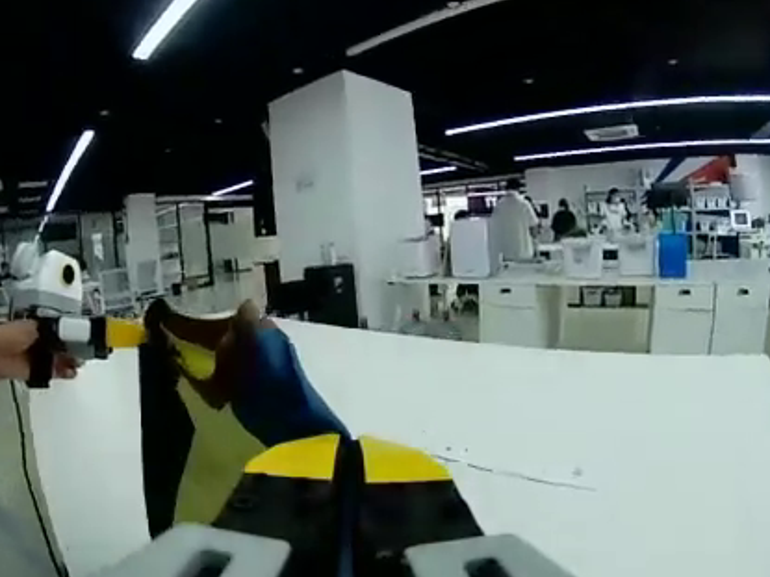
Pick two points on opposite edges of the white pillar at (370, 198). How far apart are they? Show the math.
Actual size ~ 138.5 cm
Opposite edges: (276, 208), (422, 194)
Apparent size = sqrt((422 - 276)**2 + (208 - 194)**2) = 147 px
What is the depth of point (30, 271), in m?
0.314
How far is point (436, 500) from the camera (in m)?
0.069
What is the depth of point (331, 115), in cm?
321.0
